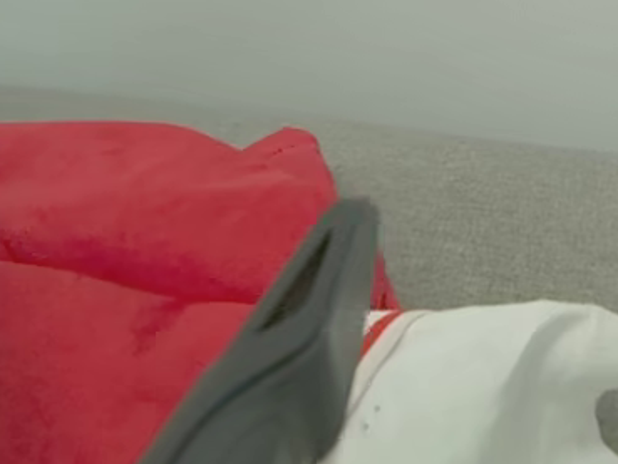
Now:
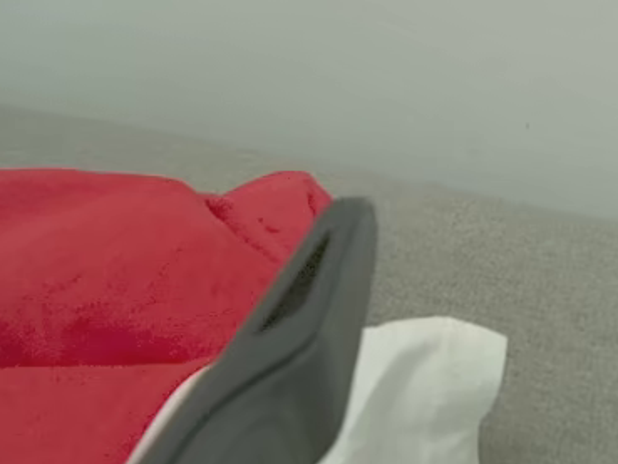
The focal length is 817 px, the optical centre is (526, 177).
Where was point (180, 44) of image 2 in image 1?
[150, 12]
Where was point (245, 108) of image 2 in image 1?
[222, 73]
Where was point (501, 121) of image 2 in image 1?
[484, 66]
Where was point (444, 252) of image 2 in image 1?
[435, 188]
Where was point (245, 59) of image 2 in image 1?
[218, 22]
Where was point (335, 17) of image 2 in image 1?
out of view
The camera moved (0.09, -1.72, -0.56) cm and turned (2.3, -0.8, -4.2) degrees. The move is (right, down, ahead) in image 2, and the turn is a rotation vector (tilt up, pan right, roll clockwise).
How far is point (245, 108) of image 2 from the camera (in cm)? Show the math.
Same point in image 1: (222, 73)
Lens distortion: small
Without the rotation = (222, 73) rotated by (-2.3, 0.8, 4.2) degrees = (243, 85)
Parallax in y = 85 - 108 = -23 px
Pixels from centre = 85 - 177 = -92 px
Depth = (focal length × move down - pixels from centre × move ahead) / parallax = (817 × (-1.72) - (-92) × (-0.56)) / (-23) = (-1405.24 - 51.52) / (-23) = -1456.76 / (-23) = 63.3 cm
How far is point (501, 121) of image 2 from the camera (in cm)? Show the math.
Same point in image 1: (484, 66)
Lens distortion: small
Without the rotation = (484, 66) rotated by (-2.3, 0.8, 4.2) degrees = (503, 97)
Parallax in y = 97 - 121 = -24 px
Pixels from centre = 97 - 177 = -80 px
Depth = (focal length × move down - pixels from centre × move ahead) / parallax = (817 × (-1.72) - (-80) × (-0.56)) / (-24) = (-1405.24 - 44.8) / (-24) = -1450.04 / (-24) = 60.4 cm
